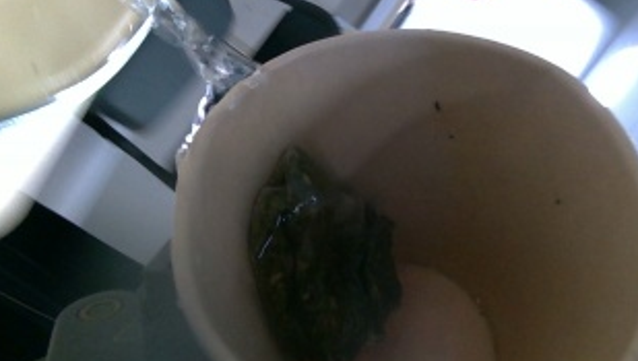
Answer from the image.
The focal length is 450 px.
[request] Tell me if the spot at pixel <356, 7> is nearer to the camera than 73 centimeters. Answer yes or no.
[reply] No.
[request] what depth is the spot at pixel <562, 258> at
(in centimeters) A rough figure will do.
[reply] The depth is 9 centimeters.
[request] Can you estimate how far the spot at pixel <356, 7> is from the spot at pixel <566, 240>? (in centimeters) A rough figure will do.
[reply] The distance is about 136 centimeters.
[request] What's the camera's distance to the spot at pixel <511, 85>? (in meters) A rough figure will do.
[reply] Looks like 0.09 meters.
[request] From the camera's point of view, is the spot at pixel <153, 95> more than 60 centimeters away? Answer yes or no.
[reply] Yes.
